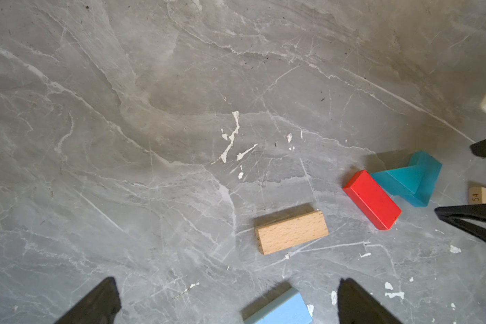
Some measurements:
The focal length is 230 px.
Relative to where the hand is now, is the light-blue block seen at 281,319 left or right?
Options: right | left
right
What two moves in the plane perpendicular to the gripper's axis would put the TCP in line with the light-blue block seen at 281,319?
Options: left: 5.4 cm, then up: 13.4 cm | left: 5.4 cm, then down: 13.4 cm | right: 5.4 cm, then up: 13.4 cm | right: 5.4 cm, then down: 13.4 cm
right: 5.4 cm, then down: 13.4 cm
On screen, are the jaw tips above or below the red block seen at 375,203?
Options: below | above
below
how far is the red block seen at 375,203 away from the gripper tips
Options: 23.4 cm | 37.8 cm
23.4 cm
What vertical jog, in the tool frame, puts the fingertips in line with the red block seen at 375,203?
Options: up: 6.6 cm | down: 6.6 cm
down: 6.6 cm
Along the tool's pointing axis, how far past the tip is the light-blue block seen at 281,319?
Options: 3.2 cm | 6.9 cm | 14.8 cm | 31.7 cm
6.9 cm
